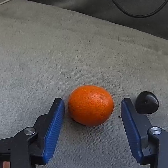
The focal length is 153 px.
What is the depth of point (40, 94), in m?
0.128
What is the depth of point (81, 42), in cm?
18.0
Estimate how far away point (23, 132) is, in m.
0.073
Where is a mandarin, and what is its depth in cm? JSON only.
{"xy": [91, 104], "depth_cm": 10.8}
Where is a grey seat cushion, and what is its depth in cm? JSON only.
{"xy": [1, 56], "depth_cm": 13.8}
